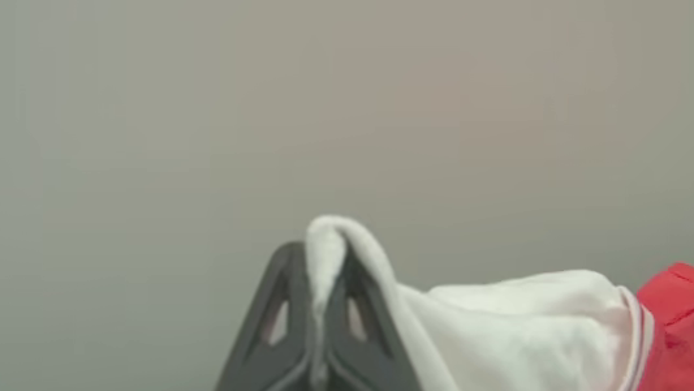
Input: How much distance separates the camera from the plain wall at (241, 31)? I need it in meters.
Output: 0.446 m
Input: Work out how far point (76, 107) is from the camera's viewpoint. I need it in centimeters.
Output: 43.4 cm
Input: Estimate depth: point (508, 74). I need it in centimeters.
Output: 52.1 cm
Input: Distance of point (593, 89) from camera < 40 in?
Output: yes
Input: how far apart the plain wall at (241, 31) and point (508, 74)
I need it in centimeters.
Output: 21.7 cm
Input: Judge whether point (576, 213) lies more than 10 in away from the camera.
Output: yes
